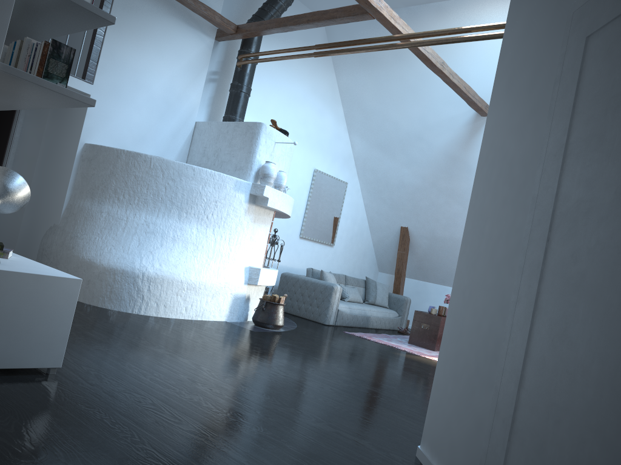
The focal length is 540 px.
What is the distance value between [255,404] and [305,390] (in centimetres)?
66

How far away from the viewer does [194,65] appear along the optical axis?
6.80m

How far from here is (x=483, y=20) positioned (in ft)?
23.7

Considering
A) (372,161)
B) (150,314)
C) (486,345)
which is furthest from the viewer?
(372,161)

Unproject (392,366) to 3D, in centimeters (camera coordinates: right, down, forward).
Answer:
(82, 135, 542)

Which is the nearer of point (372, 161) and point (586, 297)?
point (586, 297)

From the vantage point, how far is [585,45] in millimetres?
1973

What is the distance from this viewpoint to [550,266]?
74.1 inches

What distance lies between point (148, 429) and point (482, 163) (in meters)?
2.02

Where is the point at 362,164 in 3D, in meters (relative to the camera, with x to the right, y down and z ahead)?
(0.95, -1.25, 9.88)

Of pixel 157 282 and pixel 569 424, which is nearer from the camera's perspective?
pixel 569 424

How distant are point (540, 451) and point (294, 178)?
7.31 m

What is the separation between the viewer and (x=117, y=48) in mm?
5998

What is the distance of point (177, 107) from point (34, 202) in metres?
2.01

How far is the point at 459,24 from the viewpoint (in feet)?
24.5

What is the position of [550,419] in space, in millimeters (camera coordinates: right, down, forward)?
(751, 588, 1685)

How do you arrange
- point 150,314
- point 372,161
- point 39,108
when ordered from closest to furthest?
1. point 39,108
2. point 150,314
3. point 372,161

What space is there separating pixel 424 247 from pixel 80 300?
6.47 meters

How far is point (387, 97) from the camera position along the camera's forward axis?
8803 millimetres

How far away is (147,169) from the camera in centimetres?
564

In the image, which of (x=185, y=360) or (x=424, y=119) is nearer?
(x=185, y=360)

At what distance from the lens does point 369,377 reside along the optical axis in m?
4.55

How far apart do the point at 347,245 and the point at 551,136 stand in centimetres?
809
